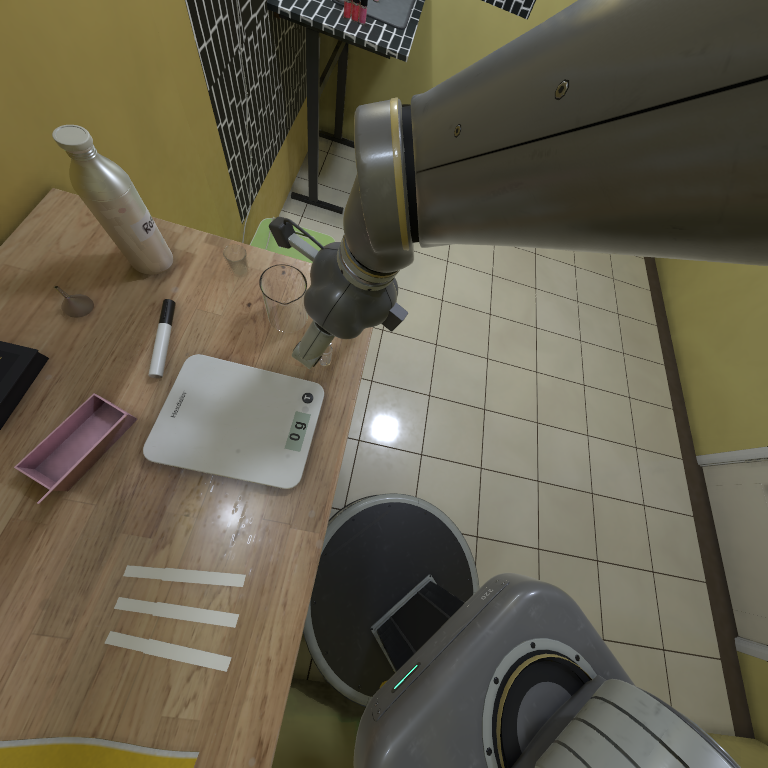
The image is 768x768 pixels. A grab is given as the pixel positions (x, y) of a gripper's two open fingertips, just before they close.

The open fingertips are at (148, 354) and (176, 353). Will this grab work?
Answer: Yes

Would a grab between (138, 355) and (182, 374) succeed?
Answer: No

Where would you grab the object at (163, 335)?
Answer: [[152, 339], [178, 340]]

